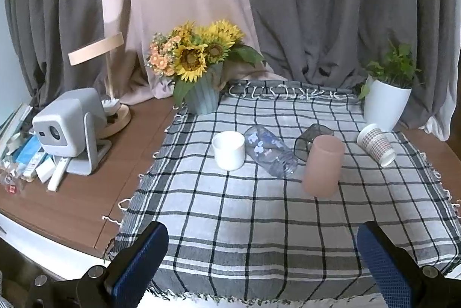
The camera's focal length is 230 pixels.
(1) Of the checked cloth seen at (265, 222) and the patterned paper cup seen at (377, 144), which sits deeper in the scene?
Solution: The patterned paper cup.
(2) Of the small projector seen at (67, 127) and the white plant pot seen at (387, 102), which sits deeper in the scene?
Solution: The white plant pot.
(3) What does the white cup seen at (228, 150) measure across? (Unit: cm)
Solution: 6.4 centimeters.
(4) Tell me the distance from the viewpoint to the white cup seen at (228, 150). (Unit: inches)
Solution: 17.7 inches.
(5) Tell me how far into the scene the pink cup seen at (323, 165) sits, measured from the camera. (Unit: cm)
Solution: 39.7 centimeters.
